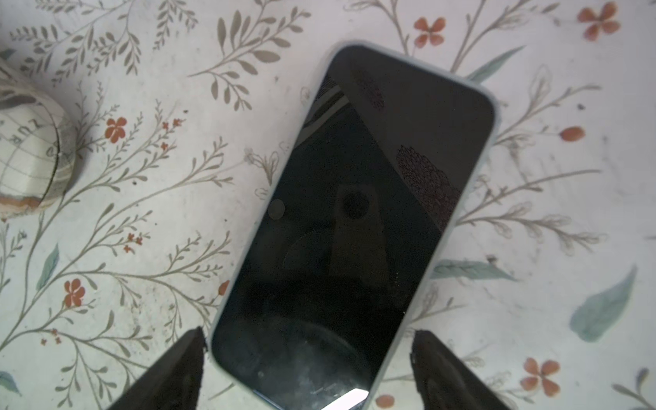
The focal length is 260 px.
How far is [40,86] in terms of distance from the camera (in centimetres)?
14.4

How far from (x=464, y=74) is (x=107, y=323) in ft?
0.712

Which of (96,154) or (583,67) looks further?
(96,154)

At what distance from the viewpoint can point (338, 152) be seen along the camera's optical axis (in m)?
0.119

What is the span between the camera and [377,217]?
11.6 cm

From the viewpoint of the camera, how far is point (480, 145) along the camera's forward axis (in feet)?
0.372

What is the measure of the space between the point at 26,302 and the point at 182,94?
0.500 ft

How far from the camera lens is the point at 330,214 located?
0.390 feet

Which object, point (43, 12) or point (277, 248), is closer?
point (277, 248)

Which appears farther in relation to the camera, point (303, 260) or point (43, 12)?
point (43, 12)

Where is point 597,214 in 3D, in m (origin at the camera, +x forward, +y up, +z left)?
(0.111, -0.003, -0.106)

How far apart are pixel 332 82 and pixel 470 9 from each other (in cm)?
6.6

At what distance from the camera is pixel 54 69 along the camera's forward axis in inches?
5.63

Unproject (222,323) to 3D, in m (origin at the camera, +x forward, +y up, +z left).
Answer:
(0.126, -0.054, 0.052)

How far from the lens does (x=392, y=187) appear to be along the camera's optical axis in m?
0.116

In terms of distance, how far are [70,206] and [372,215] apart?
17.2 centimetres

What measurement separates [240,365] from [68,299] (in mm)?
112

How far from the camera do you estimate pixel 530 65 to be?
0.114 m

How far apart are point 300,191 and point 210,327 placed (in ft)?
0.262

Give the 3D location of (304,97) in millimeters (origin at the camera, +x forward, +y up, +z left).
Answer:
(125, 49, 12)

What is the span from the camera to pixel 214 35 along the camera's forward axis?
13.1cm
